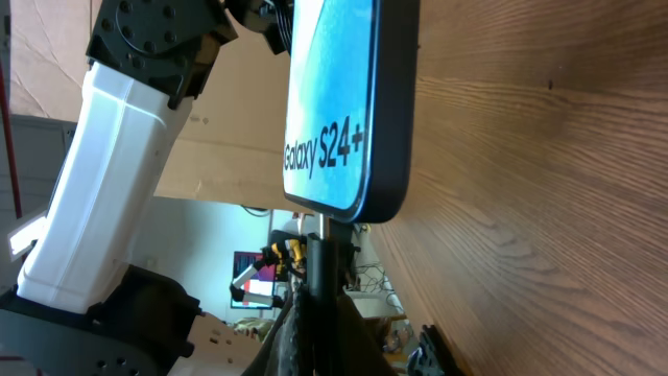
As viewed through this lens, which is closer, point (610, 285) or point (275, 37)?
point (275, 37)

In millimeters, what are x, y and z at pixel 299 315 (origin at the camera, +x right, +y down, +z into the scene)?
(-7, 29, 75)

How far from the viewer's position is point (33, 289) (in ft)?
0.762

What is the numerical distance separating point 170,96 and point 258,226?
338.6 centimetres

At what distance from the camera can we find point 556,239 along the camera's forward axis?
1.042ft

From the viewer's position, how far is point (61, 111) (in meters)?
0.708

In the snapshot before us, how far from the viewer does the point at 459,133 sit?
0.506 meters

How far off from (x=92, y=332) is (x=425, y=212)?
483mm

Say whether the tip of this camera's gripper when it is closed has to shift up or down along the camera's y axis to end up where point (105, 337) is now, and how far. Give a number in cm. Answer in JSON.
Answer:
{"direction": "down", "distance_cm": 7.4}

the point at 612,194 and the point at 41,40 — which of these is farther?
the point at 41,40

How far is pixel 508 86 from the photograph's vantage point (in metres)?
0.410

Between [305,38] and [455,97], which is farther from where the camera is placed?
[455,97]

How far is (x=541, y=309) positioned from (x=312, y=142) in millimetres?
346

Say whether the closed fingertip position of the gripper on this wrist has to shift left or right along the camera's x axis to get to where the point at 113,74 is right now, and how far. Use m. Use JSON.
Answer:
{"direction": "left", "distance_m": 0.132}

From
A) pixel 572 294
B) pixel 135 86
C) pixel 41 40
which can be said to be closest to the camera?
pixel 135 86

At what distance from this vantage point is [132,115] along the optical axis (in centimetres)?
21.2

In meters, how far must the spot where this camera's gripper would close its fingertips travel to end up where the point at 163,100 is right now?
0.183

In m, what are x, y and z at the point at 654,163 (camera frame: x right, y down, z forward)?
(0.236, -0.017, 0.244)

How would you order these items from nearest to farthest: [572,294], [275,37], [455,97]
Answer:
[275,37], [572,294], [455,97]

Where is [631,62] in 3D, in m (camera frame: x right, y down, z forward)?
(0.241, -0.099, 0.269)

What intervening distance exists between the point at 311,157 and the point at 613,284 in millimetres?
301

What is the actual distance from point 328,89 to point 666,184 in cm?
28.8

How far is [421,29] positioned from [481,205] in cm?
43.9

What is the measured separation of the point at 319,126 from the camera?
0.251ft

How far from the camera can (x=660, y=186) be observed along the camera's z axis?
0.239 meters

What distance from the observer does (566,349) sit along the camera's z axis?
0.294 meters

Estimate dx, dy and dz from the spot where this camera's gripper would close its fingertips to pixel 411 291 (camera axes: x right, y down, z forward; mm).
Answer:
(143, 152, 503)
